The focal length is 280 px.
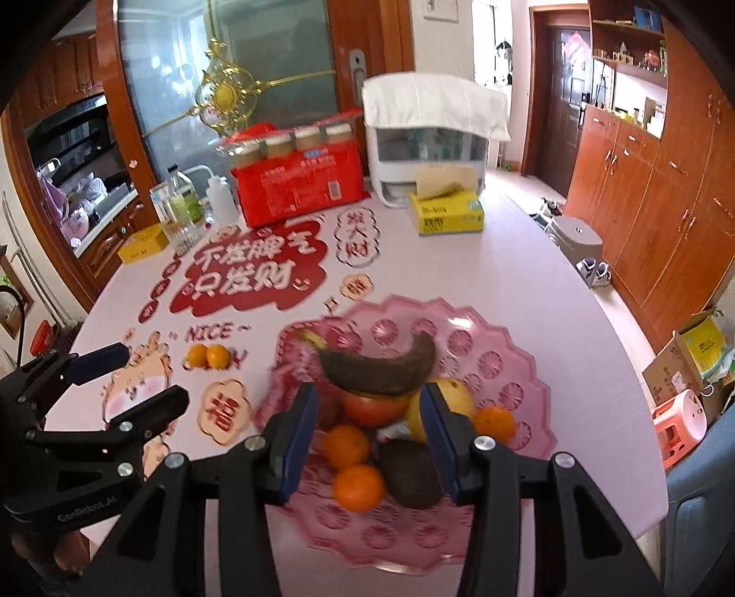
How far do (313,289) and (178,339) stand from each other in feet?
0.816

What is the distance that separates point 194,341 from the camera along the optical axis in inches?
15.23

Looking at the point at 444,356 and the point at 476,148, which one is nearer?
the point at 444,356

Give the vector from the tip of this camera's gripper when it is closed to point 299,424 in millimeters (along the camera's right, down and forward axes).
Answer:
(-24, 0, -42)

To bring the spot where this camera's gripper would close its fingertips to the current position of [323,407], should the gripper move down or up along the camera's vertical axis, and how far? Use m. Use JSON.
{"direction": "down", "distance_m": 0.050}

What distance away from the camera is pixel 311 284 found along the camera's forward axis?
44.8 centimetres

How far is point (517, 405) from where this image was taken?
23.9 cm

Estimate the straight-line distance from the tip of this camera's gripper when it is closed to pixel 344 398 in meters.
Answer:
0.139

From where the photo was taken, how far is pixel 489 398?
266 mm

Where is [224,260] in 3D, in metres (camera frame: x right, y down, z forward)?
(-0.300, -0.116, 0.522)

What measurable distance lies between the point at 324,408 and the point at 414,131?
1.681ft

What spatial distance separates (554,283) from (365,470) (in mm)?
420

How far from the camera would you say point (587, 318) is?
1.147 feet

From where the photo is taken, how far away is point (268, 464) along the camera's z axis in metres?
0.069

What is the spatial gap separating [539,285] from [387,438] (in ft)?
1.144

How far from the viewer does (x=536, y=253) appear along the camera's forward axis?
45.9 centimetres

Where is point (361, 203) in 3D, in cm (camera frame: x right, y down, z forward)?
(-1.6, -26.5, 62.2)

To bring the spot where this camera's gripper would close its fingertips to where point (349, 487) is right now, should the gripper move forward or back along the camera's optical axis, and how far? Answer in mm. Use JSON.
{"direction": "forward", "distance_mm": 67}

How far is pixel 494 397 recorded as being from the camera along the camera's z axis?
0.862 feet

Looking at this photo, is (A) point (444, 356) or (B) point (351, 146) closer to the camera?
(A) point (444, 356)

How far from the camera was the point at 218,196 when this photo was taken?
58.7cm

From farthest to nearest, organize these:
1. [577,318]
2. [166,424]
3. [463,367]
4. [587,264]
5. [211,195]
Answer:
[587,264], [211,195], [577,318], [463,367], [166,424]

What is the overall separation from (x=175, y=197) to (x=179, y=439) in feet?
2.034

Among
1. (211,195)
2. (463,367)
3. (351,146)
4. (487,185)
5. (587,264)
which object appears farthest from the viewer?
(587,264)

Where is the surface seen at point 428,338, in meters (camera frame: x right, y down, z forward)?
(0.064, 0.024, 0.294)

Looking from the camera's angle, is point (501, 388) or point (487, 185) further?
point (487, 185)

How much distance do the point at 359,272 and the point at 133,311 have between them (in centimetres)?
50.1
